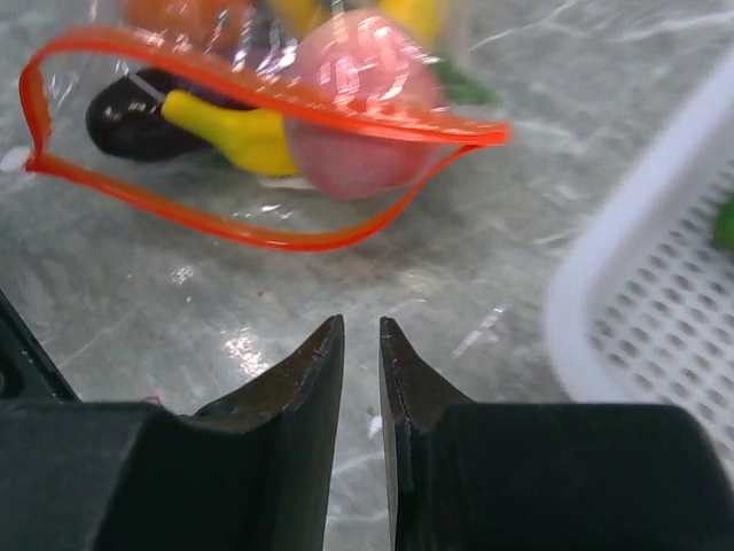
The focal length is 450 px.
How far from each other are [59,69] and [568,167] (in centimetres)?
32.9

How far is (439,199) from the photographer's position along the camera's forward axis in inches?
10.33

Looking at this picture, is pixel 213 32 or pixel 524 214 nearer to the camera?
pixel 213 32

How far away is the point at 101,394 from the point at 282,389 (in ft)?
0.710

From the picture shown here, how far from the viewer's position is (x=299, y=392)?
0.086m

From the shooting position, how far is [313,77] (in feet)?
0.559

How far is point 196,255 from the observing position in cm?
26.3

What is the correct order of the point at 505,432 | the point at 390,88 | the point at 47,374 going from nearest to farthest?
the point at 505,432 → the point at 390,88 → the point at 47,374

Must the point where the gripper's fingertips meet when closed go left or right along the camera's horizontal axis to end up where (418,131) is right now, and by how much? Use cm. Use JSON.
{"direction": "right", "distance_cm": 2.0}

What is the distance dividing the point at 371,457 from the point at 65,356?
182 millimetres

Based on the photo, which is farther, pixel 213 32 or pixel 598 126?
pixel 598 126

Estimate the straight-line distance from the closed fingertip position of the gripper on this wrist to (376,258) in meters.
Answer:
0.111

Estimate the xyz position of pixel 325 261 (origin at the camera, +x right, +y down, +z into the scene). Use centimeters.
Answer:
(-2.9, -0.7, 25.8)

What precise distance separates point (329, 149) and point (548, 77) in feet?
0.560

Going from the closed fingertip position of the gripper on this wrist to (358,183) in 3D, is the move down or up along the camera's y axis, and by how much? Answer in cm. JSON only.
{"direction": "up", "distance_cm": 5.7}

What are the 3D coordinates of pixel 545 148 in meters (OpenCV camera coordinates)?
(0.100, -0.074, 0.265)

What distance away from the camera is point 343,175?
188 millimetres

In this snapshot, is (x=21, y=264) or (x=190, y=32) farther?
(x=21, y=264)

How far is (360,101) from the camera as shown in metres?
0.166

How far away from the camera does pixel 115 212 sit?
271 mm

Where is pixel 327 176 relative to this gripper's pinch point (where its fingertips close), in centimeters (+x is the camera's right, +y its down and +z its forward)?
(-1.5, -6.0, 4.3)

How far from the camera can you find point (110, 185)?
0.846 ft

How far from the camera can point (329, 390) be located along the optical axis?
12.0 centimetres

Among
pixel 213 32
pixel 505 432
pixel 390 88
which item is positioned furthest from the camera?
pixel 213 32

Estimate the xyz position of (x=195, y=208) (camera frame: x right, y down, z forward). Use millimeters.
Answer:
(-107, -38, 267)

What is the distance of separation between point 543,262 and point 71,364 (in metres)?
0.273

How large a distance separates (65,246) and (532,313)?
27.6 cm
